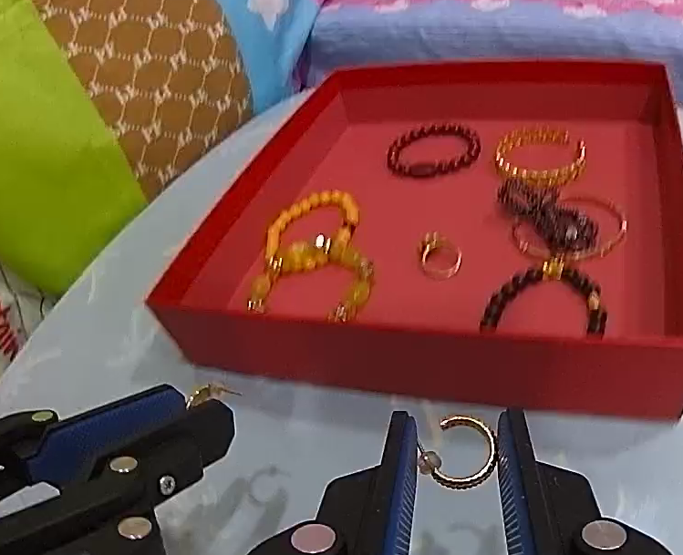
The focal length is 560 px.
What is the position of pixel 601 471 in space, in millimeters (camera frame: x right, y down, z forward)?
(95, 74, 187)

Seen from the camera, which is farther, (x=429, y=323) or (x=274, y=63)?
(x=274, y=63)

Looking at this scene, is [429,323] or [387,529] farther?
[429,323]

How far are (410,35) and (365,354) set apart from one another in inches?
14.97

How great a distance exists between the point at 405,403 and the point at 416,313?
0.173 ft

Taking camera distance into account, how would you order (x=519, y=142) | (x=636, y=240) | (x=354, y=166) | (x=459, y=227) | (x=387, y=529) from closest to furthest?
(x=387, y=529)
(x=636, y=240)
(x=459, y=227)
(x=519, y=142)
(x=354, y=166)

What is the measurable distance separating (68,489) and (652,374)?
17.9 centimetres

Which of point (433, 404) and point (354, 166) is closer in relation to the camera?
point (433, 404)

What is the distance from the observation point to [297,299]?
0.305 m

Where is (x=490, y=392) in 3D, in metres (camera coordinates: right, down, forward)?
(0.058, 0.045, 0.213)

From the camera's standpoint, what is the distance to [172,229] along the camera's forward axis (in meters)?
0.398

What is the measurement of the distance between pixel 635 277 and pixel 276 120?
33.8cm

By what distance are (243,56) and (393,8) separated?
16.0 cm

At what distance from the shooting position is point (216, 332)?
0.254 m

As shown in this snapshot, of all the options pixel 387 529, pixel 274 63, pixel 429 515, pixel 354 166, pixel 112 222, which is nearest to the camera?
pixel 387 529

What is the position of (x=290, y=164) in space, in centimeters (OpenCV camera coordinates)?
(-3.5, -7.4, 36.9)

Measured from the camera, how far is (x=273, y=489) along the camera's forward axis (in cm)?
22.7

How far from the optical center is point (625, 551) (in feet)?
0.210

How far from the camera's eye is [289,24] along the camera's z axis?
0.532 meters

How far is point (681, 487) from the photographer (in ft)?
0.557

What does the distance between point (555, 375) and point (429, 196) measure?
17.4cm

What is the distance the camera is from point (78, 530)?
92 millimetres

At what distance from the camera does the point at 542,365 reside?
189mm
